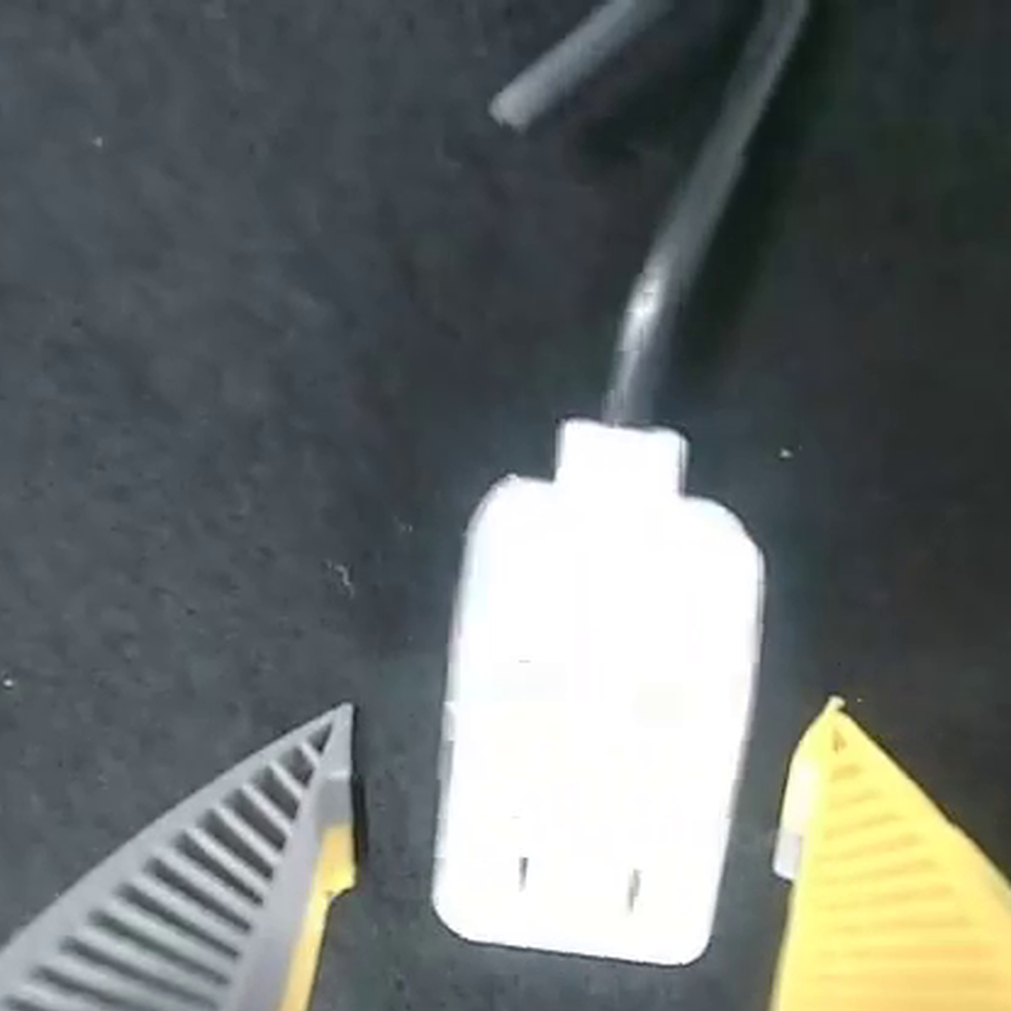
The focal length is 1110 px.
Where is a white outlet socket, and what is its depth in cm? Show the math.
Position in the image: (595, 710)
Endpoints: (568, 953), (631, 429)
Span in pixels = √((631 - 568)² + (953 - 429)²) = 528 px
Real span ≈ 5.7 cm
Depth = focal length · real span / span in pixels = 1110 · 5.7 / 528 = 12.0 cm
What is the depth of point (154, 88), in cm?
12.3
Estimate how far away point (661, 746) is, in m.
0.114
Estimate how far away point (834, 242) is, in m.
0.120
